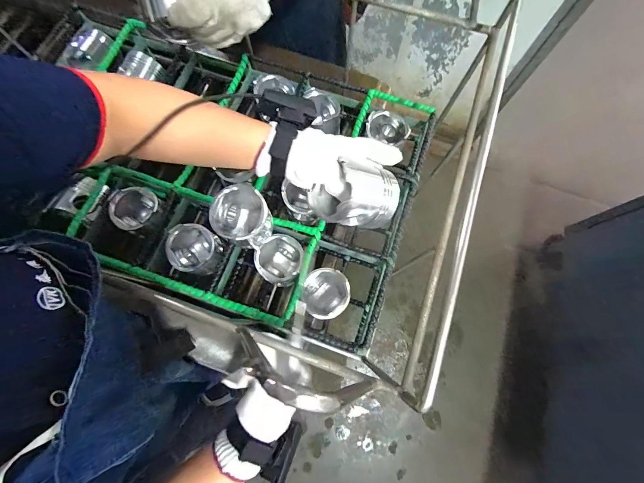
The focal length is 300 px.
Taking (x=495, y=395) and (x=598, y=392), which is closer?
(x=598, y=392)

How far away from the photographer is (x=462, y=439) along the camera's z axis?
1115mm

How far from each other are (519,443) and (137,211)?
4.446 feet

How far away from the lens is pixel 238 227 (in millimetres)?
482

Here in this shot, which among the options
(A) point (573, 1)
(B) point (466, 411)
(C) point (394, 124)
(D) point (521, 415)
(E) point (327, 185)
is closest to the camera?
(E) point (327, 185)

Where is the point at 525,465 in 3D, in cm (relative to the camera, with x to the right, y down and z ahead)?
(66.8, 73.9, 97.9)

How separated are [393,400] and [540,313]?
687mm

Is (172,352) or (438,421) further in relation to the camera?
(438,421)

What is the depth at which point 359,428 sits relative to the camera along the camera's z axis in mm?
1115

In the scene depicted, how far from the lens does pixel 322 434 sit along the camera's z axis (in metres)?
1.101

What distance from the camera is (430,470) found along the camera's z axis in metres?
1.092

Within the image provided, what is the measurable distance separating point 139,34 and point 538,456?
1616 mm

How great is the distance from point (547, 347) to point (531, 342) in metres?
0.055

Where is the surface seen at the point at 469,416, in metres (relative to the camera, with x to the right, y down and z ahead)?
(0.572, 0.683, 1.158)

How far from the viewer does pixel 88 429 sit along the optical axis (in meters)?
0.312

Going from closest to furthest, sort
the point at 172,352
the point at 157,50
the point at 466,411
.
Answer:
the point at 172,352 < the point at 157,50 < the point at 466,411

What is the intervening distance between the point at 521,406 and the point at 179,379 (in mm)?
1202

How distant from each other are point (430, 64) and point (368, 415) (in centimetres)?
132.7

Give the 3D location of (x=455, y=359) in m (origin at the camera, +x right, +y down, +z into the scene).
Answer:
(0.581, 0.515, 1.299)

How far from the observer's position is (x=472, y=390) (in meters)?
1.213

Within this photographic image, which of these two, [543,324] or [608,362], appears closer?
[608,362]

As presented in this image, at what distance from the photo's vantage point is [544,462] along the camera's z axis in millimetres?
944

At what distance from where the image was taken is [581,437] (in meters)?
0.913
